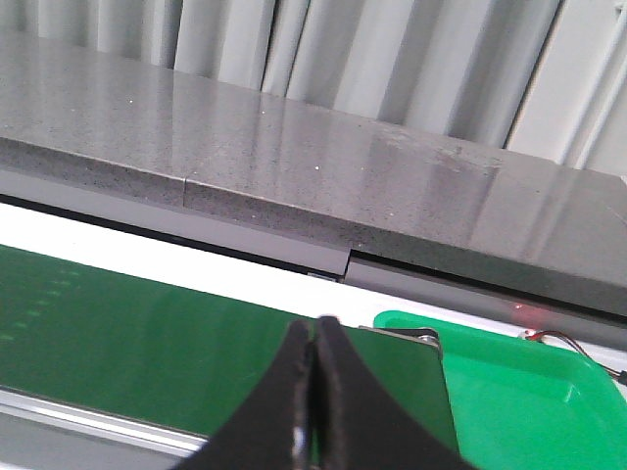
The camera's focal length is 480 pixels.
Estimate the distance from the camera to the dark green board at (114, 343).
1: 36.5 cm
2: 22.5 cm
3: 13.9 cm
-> 1
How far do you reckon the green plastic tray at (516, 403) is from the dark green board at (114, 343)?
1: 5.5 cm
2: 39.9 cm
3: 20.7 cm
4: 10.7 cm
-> 2
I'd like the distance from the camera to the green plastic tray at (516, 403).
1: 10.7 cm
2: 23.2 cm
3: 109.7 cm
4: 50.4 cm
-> 4
